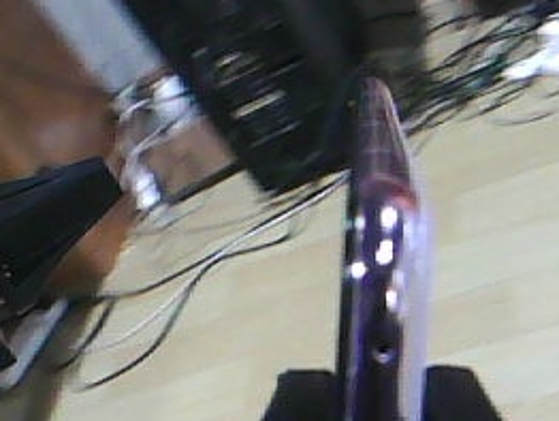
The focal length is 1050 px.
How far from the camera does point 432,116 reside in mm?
2113

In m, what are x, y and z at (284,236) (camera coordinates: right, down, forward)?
(0.011, 0.051, 2.094)

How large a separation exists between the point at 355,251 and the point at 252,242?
2028mm

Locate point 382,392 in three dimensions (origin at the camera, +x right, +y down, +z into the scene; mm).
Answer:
(10, 17, 101)

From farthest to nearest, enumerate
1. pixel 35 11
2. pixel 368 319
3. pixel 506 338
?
pixel 35 11, pixel 506 338, pixel 368 319

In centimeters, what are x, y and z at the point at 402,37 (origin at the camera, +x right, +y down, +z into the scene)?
(28.0, -39.5, 238.4)

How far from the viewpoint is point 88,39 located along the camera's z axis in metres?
2.81

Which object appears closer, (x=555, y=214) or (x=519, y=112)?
(x=555, y=214)

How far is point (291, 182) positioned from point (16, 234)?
168.9 centimetres

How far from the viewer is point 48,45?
2364 mm

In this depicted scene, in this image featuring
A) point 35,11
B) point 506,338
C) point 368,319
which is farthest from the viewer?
point 35,11

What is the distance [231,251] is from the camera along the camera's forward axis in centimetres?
216.1

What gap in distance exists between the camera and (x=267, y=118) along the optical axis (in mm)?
2092

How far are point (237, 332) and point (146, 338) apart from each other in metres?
0.23

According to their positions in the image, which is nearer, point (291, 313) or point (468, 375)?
point (468, 375)

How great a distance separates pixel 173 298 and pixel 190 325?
0.11 meters

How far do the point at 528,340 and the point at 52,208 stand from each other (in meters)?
1.18

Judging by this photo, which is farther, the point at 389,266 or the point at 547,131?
the point at 547,131

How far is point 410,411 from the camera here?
96 mm

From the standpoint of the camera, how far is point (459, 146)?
6.565 ft

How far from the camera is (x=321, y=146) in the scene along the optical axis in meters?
2.13

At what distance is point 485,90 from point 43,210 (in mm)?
1665

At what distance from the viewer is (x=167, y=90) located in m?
2.42
